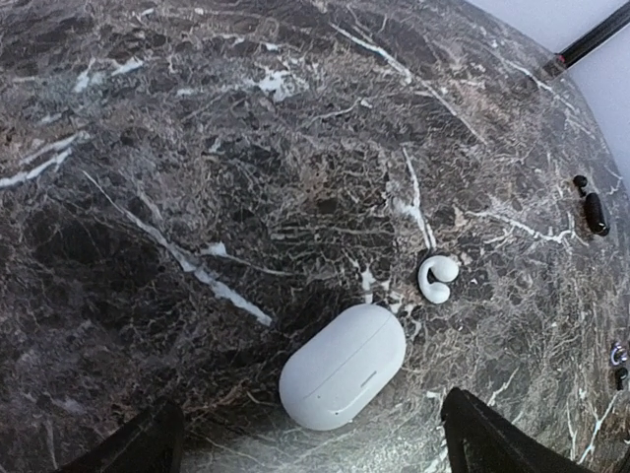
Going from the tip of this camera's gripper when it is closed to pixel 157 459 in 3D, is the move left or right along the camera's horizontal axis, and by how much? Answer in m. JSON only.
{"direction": "left", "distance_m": 0.046}

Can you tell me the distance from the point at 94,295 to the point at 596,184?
585 mm

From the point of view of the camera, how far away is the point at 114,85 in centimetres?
15.6

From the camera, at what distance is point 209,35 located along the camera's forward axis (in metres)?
0.189

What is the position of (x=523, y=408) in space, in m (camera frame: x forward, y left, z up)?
(0.193, -0.161, -0.126)

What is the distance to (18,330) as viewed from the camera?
107 millimetres

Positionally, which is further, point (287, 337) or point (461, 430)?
point (287, 337)

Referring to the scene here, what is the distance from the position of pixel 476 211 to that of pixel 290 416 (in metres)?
0.190

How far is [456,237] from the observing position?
0.211m

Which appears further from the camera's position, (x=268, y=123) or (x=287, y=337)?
(x=268, y=123)

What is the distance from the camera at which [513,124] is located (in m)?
0.299

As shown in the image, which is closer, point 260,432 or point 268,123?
point 260,432

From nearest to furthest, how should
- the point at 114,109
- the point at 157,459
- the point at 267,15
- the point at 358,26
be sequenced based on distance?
the point at 157,459
the point at 114,109
the point at 267,15
the point at 358,26

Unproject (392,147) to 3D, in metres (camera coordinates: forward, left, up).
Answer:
(0.214, -0.056, 0.060)

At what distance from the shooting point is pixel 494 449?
0.060 m

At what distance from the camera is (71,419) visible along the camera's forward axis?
0.345 feet

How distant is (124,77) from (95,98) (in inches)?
0.83

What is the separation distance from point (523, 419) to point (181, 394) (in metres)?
0.234

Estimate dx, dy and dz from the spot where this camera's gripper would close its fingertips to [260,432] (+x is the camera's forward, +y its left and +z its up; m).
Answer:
(0.041, 0.023, -0.033)

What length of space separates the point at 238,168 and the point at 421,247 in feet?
0.379

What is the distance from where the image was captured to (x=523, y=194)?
0.263 meters

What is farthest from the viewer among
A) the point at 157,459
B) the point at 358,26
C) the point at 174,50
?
the point at 358,26

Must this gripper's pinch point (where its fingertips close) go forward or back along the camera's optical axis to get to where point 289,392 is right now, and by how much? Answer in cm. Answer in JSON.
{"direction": "forward", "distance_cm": 3.7}

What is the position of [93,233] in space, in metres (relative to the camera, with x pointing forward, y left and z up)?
(0.133, 0.097, 0.002)

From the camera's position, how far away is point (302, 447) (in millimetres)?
138

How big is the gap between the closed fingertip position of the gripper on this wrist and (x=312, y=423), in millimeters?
42

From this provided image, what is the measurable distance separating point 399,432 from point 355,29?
0.293 meters
